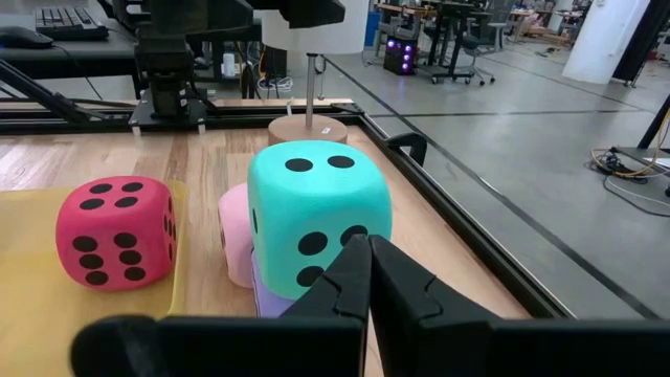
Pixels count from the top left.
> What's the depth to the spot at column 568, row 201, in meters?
2.198 meters
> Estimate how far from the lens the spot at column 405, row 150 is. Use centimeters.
60.5 centimeters
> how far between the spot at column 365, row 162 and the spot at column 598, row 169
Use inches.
124.6 inches
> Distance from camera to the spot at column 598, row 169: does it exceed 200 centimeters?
Yes
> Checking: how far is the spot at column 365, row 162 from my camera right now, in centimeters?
21.8 centimeters
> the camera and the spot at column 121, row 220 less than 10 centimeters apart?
No
